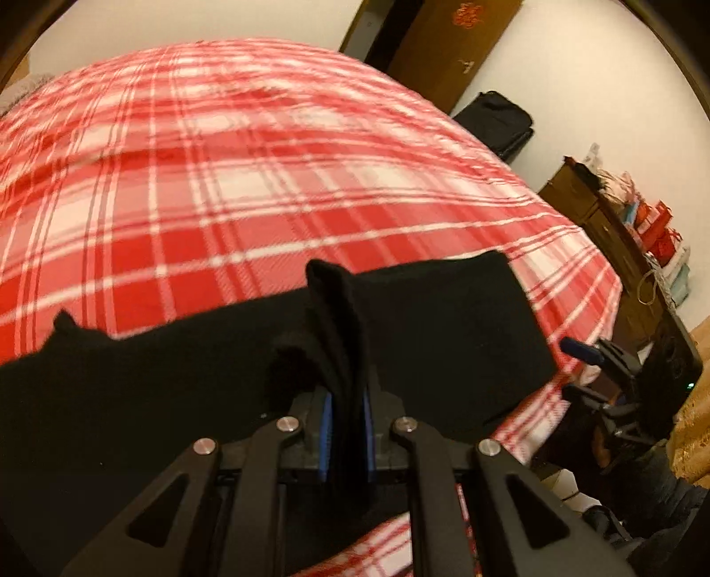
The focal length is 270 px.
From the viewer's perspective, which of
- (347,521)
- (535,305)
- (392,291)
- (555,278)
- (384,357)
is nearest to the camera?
(347,521)

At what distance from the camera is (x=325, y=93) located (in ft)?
1.33

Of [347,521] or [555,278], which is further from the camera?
[555,278]

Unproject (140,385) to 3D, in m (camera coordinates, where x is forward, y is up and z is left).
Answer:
(0.095, -0.039, 0.096)

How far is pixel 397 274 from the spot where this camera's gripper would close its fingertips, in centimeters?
8.9

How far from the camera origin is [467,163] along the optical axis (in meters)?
0.45

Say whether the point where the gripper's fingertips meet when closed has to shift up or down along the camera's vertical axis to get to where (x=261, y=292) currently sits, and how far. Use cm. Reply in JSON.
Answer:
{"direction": "up", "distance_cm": 4.1}

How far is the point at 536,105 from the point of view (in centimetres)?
130.6

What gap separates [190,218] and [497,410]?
26.8 cm

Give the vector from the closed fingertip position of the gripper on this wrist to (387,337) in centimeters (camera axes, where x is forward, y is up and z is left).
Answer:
(3.1, 1.4, -2.4)

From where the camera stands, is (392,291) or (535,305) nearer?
(392,291)

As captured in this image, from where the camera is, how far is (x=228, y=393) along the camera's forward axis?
0.11 m

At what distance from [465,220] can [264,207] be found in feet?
0.75

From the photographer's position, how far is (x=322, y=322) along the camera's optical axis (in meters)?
0.11

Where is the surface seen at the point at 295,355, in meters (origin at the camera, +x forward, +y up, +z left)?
(0.105, -0.021, 0.020)

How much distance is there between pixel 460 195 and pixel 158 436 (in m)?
0.41

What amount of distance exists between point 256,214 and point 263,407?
145mm

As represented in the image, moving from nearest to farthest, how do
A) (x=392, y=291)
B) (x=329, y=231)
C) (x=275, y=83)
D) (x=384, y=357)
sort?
1. (x=384, y=357)
2. (x=392, y=291)
3. (x=329, y=231)
4. (x=275, y=83)

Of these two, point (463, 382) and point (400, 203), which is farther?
point (400, 203)

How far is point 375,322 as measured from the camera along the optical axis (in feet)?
0.53

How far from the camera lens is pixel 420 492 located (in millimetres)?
52

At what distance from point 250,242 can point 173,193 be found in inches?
3.39

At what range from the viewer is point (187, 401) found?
0.341ft

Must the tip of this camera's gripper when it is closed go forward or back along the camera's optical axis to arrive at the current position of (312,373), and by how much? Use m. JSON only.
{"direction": "back", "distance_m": 0.028}

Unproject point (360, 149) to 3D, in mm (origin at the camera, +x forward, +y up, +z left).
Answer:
(307, 195, -17)

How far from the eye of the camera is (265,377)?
0.12 metres

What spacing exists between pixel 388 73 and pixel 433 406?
3252 mm
